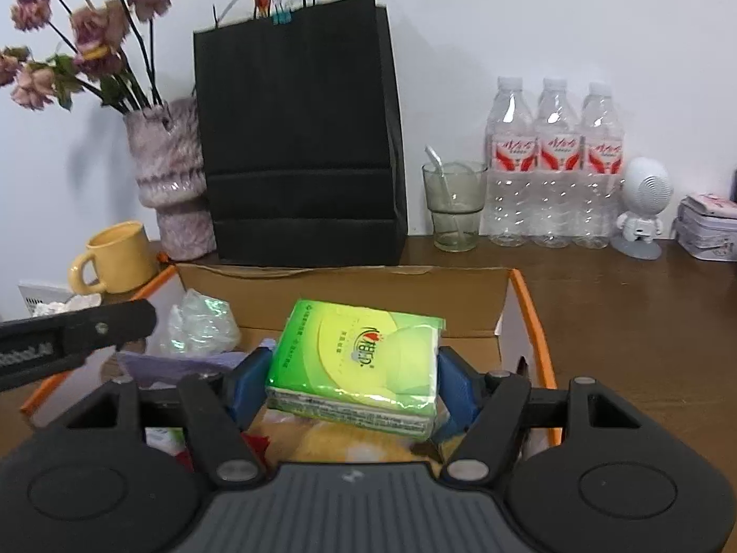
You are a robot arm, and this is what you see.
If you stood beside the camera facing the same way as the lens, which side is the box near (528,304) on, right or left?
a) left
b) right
b
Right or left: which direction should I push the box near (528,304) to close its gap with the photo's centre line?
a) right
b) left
b
